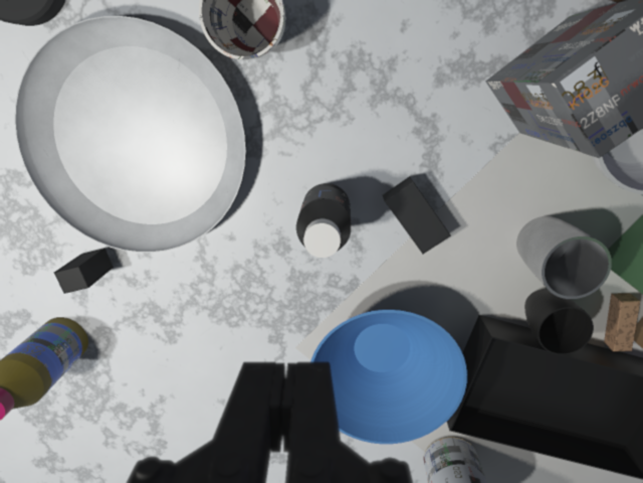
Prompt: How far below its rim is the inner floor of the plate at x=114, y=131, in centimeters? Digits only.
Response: 2.4

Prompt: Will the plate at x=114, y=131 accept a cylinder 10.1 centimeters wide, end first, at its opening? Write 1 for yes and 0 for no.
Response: 1

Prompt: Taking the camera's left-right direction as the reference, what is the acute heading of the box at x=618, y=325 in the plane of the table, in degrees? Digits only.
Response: 86

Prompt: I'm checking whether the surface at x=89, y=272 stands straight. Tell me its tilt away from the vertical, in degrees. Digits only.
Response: 0

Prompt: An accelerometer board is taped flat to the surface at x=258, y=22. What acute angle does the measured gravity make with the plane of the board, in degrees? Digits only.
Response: 90

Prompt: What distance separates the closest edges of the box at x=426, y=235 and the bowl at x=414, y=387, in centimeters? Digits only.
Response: 6.0

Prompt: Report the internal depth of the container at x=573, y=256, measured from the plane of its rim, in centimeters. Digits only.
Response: 7.1

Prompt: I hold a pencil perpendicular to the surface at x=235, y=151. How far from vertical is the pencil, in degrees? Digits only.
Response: 38

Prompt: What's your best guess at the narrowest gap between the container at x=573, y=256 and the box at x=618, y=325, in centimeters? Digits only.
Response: 7.0

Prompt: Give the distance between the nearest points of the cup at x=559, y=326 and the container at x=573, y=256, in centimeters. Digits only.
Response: 1.7

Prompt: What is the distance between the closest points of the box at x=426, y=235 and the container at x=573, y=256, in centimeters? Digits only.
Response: 7.3

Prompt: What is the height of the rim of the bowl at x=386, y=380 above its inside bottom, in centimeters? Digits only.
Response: 6.1

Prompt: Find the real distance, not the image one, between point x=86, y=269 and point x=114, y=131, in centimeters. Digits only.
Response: 14.2

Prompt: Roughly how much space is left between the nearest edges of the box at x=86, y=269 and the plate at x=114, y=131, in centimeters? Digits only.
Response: 1.7

